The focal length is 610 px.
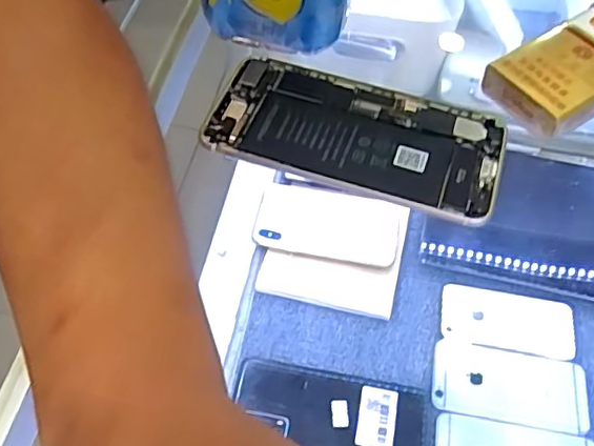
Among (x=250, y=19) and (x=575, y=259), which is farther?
(x=575, y=259)

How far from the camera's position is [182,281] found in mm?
236

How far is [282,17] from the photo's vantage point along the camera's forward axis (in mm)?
346

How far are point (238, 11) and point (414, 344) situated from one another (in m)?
0.34

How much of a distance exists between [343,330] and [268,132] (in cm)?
28.7

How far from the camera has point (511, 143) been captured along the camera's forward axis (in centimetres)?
72.2

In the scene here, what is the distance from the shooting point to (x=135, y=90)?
10.93 inches

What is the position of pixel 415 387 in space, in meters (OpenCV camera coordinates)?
(0.104, 0.144, 0.534)

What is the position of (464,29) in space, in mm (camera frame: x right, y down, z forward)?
(193, -223, 707)

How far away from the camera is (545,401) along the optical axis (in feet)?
1.73

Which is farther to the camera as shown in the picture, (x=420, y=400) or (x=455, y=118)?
(x=420, y=400)

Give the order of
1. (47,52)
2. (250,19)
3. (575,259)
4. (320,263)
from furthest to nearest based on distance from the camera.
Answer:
(575,259) → (320,263) → (250,19) → (47,52)

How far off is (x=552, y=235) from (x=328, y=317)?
487mm

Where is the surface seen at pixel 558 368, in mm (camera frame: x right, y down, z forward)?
(234, 130, 543)

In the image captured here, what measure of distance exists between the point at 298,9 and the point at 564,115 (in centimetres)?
15.5

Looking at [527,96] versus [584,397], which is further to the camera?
[584,397]

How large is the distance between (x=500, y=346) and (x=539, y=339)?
0.122ft

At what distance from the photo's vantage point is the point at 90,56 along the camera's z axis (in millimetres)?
276

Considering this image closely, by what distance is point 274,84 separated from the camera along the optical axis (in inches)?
13.90

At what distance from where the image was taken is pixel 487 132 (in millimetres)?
337

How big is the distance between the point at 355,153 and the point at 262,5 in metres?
0.10

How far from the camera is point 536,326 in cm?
56.7

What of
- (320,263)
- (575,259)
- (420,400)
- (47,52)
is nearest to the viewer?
(47,52)
